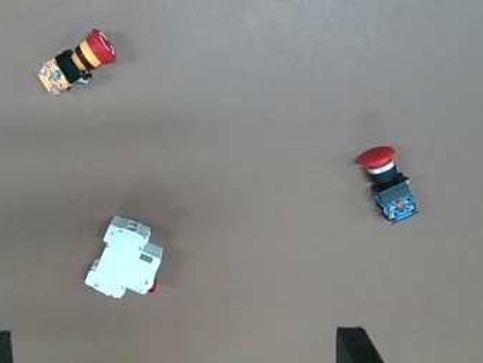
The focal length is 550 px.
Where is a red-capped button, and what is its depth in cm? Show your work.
Location: (375, 157)
Edge pixels: (362, 164), (394, 148)
Span in the image = sqrt((394 - 362)^2 + (164 - 148)^2) = 36 px
Real span ≈ 3.7 cm
Depth = focal length * real span / span in the image = 550 * 3.7 / 36 = 56.5 cm
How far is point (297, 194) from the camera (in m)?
0.613
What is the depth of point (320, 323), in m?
0.638
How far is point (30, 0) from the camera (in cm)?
57.8
